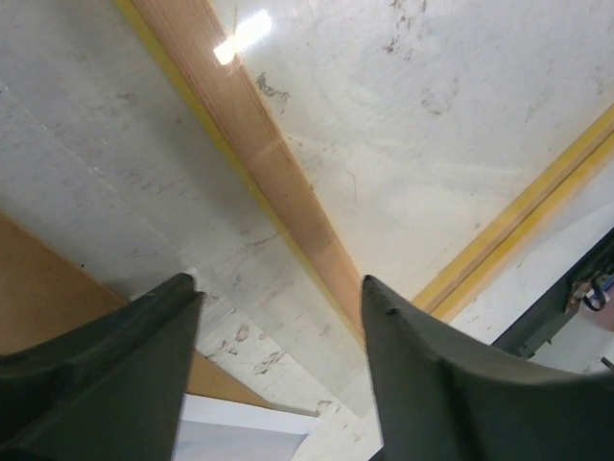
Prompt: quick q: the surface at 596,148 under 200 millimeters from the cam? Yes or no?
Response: no

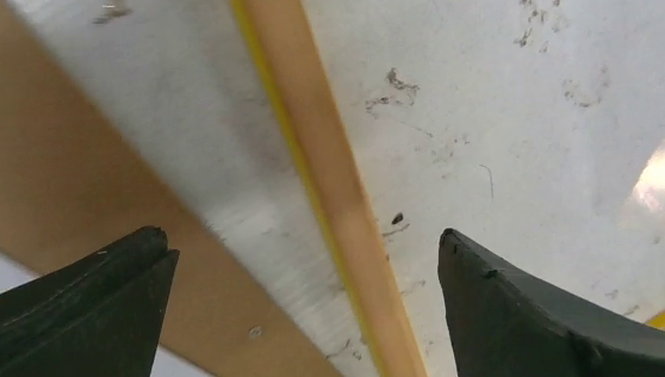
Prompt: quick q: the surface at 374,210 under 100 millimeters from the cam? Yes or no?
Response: no

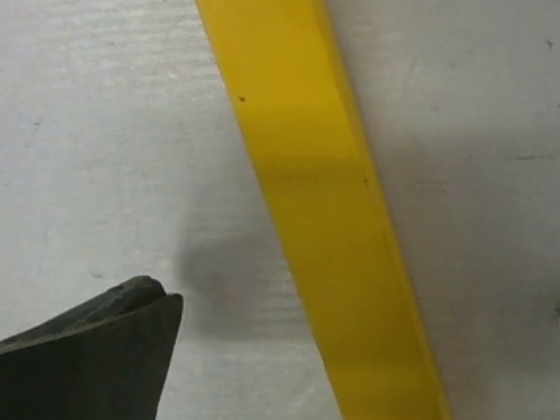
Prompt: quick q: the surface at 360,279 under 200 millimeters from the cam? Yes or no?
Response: yes

